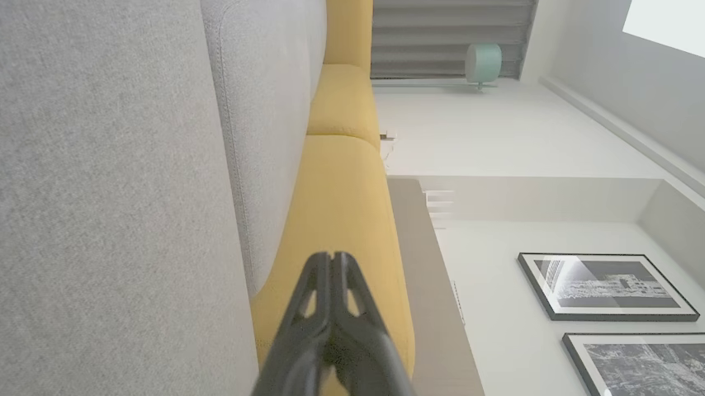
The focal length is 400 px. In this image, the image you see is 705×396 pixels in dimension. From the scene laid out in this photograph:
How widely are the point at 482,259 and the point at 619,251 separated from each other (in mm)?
738

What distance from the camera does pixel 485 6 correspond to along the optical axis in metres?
3.611

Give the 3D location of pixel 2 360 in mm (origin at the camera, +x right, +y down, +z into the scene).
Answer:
(-134, 62, 138)

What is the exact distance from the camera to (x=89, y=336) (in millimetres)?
186

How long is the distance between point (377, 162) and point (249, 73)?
1.012 m

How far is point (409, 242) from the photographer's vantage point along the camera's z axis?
1641mm

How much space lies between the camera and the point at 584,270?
6.235 ft

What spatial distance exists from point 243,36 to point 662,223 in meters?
2.378

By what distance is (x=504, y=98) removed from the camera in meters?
3.403

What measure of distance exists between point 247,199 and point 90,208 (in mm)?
489

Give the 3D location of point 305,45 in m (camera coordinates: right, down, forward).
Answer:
(-0.157, -0.499, 1.354)

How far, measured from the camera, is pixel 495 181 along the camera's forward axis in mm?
2169

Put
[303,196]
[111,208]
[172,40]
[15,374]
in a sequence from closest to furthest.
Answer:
1. [15,374]
2. [111,208]
3. [172,40]
4. [303,196]

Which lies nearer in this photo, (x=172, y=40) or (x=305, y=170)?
(x=172, y=40)

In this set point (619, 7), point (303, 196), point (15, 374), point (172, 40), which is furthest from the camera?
point (619, 7)

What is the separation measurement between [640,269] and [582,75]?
1.999m

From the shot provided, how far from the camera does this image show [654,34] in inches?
103.26

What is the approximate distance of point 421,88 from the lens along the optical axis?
3.555 meters

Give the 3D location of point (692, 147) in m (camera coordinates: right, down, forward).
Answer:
(1.883, -0.281, 2.305)

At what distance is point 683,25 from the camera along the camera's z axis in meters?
2.415

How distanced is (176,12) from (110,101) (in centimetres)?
13.0

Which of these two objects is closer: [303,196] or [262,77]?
[262,77]

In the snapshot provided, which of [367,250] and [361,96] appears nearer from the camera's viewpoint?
[367,250]
